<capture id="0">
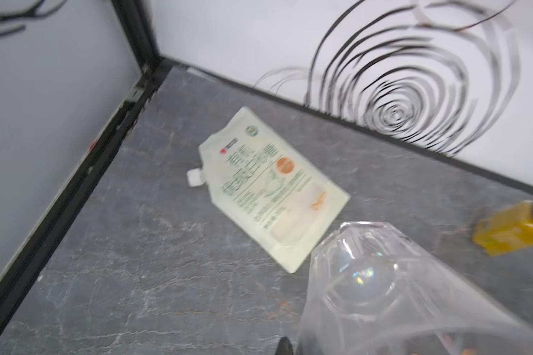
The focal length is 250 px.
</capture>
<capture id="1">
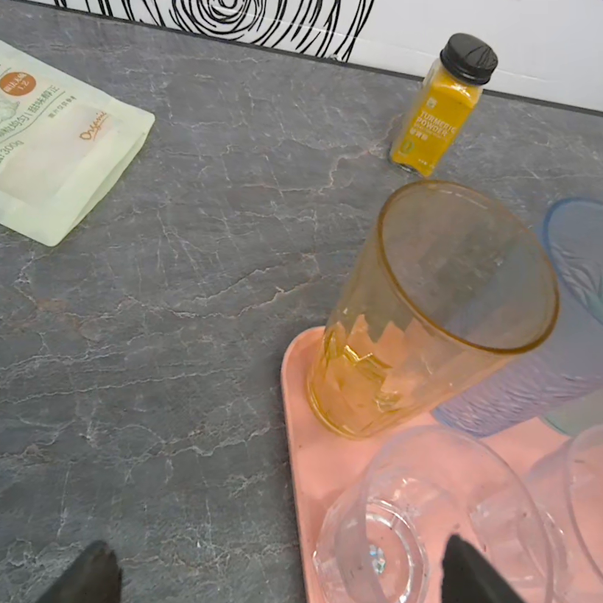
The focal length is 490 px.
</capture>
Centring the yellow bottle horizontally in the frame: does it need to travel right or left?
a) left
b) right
a
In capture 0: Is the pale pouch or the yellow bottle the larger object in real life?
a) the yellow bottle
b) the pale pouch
b
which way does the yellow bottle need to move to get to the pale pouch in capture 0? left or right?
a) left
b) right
a
